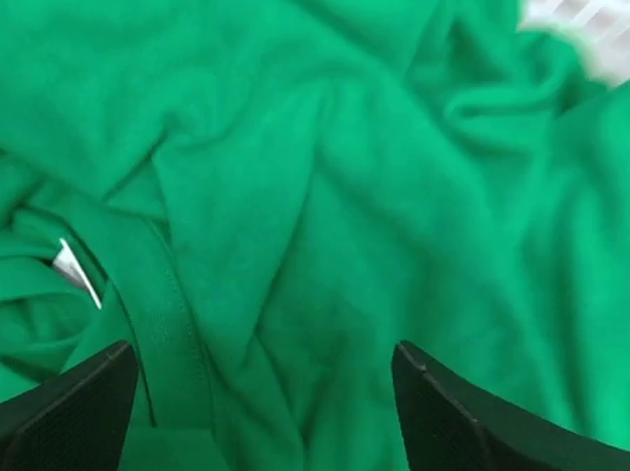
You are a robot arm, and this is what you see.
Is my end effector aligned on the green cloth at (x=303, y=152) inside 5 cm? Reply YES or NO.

YES

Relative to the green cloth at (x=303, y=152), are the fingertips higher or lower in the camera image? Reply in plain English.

The fingertips are lower in the camera image.

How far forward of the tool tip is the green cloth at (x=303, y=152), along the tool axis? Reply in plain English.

Approx. 5.4 cm.

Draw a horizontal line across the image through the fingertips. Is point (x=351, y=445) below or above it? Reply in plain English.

In the image, point (x=351, y=445) is below the fingertips.

